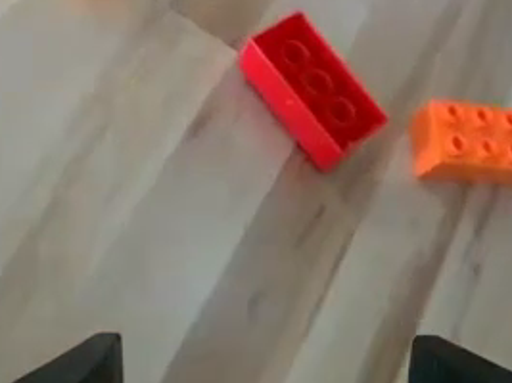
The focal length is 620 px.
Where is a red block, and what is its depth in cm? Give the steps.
Pixel: (300, 77)
Endpoints: (263, 32), (354, 145)
Apparent size = sqrt((354 - 263)^2 + (145 - 32)^2) = 145 px
True size: about 6.2 cm
Distance from the camera = focal length * true size / apparent size = 620 * 6.2 / 145 = 26.5 cm
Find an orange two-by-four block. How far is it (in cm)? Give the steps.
Pixel: (478, 144)
Endpoints: (479, 180), (485, 105)
Apparent size = sqrt((485 - 479)^2 + (180 - 105)^2) = 75 px
True size: about 3.4 cm
Distance from the camera = focal length * true size / apparent size = 620 * 3.4 / 75 = 28.1 cm
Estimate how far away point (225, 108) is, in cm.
27.4
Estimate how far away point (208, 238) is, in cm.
25.5
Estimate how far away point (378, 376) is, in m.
0.260
